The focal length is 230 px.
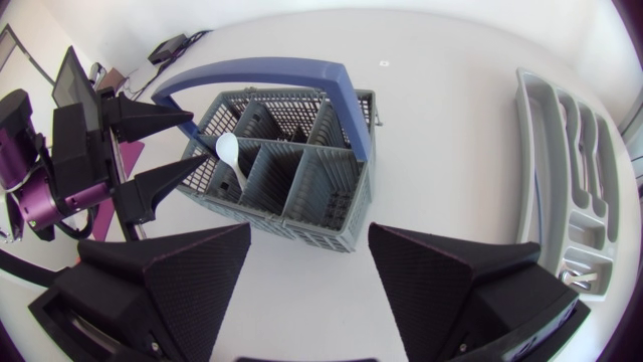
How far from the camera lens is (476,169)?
26.5 centimetres

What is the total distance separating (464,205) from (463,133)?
0.117 meters

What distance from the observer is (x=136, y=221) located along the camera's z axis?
139 millimetres

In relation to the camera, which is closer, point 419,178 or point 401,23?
point 419,178

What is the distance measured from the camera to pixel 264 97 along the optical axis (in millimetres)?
286

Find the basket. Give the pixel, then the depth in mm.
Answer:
(292,205), 213 mm

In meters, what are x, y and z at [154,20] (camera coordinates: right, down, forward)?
(-0.809, -0.761, 0.769)

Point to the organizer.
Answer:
(568, 172)

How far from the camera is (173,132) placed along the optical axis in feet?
1.650

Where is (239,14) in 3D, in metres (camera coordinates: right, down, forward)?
(-0.273, -0.581, 0.684)

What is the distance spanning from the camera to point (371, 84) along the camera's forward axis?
1.262 ft

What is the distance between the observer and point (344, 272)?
262mm

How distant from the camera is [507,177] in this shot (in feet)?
0.795

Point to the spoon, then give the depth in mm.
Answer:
(229, 149), 237 mm

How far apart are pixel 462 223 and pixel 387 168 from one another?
13.1 centimetres

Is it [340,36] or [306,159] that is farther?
[340,36]

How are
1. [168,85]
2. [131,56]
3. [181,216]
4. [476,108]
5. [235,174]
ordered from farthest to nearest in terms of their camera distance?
1. [131,56]
2. [181,216]
3. [476,108]
4. [235,174]
5. [168,85]

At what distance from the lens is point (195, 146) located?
0.914ft

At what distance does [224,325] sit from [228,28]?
927 mm

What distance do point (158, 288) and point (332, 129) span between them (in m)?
0.238
